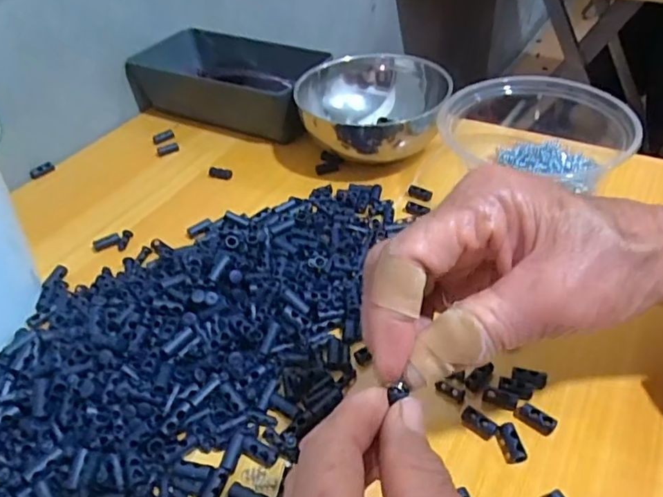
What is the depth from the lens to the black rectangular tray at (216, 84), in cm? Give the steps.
Opposite edges: (125, 74), (331, 57)
True span parallel to the image plane ≈ 19.9 cm
Span in the image = √((331 − 125)² + (74 − 57)²) = 207 px
Focal length ≈ 550 px
Depth = focal length × true span / span in the image = 550 × 19.9 / 207 = 52.9 cm
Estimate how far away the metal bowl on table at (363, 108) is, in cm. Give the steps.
Opposite edges: (292, 91), (453, 91)
True span parallel to the image plane ≈ 13.5 cm
Span in the image = 453 − 292 = 161 px
Depth = focal length × true span / span in the image = 550 × 13.5 / 161 = 46.1 cm
